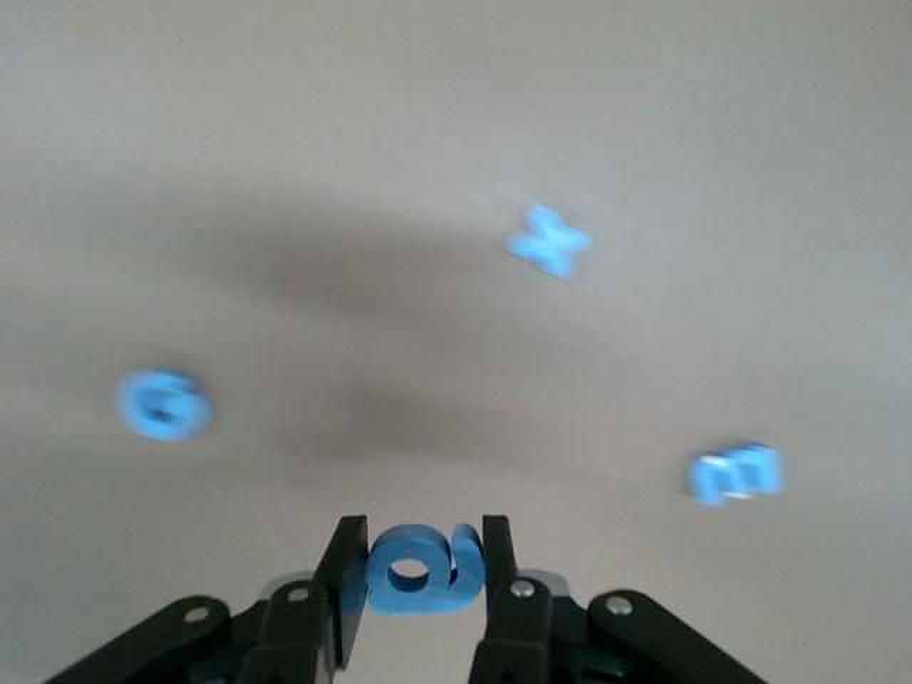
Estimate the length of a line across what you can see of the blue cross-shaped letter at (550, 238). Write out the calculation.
True size ≈ 2.1 cm
Edges: (537, 262), (562, 220)
Apparent size = sqrt((562 - 537)^2 + (262 - 220)^2) = 49 px
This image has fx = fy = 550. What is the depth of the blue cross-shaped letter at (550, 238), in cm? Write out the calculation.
Distance from the camera = focal length * true size / apparent size = 550 * 2.1 / 49 = 23.6 cm
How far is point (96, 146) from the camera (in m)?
0.24
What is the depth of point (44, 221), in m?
0.24
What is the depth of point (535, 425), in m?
0.26
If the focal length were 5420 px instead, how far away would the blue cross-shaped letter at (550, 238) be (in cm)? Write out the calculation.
Distance from the camera = focal length * true size / apparent size = 5420 * 2.1 / 49 = 232.3 cm
